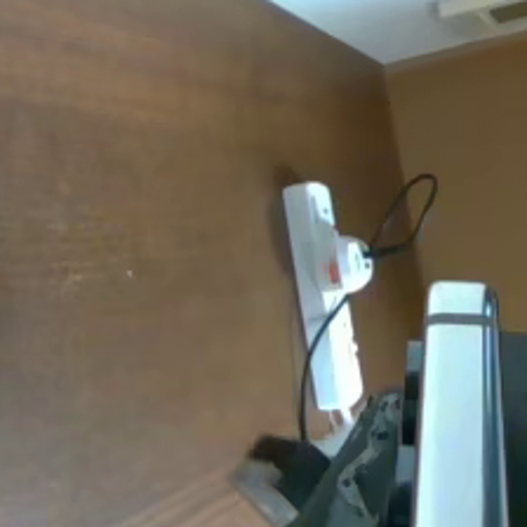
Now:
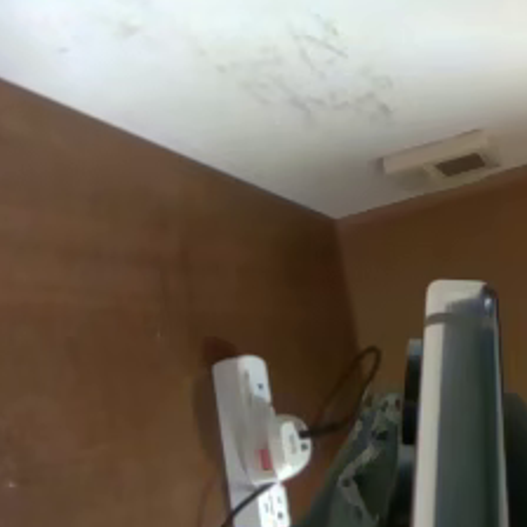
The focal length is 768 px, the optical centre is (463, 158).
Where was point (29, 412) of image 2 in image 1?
[138, 213]
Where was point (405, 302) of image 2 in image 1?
[450, 141]
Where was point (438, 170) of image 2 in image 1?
[492, 16]
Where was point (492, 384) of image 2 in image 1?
on the gripper
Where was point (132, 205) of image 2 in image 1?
[210, 34]
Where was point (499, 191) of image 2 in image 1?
out of view
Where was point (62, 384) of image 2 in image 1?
[162, 192]
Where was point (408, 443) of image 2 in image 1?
on the gripper
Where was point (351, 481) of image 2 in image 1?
on the gripper
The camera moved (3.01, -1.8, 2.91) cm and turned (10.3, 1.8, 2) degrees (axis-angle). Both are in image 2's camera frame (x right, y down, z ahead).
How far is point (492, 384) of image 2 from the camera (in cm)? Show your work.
Match in image 1: it moves with the camera, so can't triangulate
Estimated depth ≈ 8.2 cm
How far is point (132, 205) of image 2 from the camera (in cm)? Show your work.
Match in image 1: (210, 34)
Lens distortion: small
Without the rotation = (210, 34) rotated by (-10.3, -1.8, -2) degrees = (184, 182)
Shift in x = 184 - 132 = 52 px
Pixels from centre = 184 - 463 = -279 px
Depth = (focal length · move right - pixels from centre · move ahead) / shift = (768 · 3.01 - (-279) · 2.91) / 52 = (2311.68 - (-811.89)) / 52 = 3123.57 / 52 = 60.1 cm
